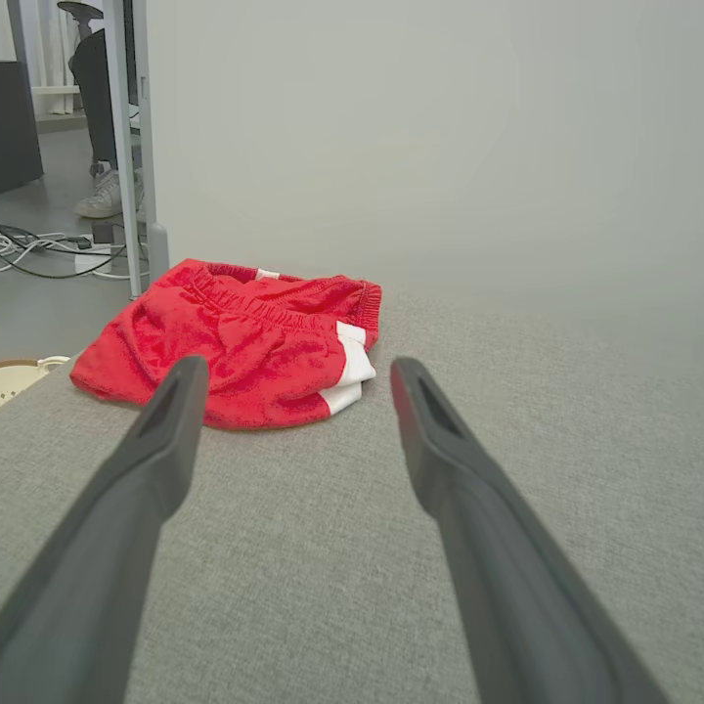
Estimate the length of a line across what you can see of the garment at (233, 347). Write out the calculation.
Physical size ≈ 18.3 cm
Edge pixels: (101, 333), (370, 362)
Apparent size = √((370 - 101)² + (362 - 333)²) = 271 px
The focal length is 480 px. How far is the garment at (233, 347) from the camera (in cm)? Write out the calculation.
Distance from the camera = focal length × physical size / apparent size = 480 × 18.3 / 271 = 32.4 cm
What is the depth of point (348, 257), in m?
0.85
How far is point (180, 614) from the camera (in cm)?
19.7
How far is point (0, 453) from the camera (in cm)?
27.2
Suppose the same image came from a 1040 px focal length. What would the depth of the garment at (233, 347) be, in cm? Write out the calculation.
Distance from the camera = focal length × physical size / apparent size = 1040 × 18.3 / 271 = 70.2 cm
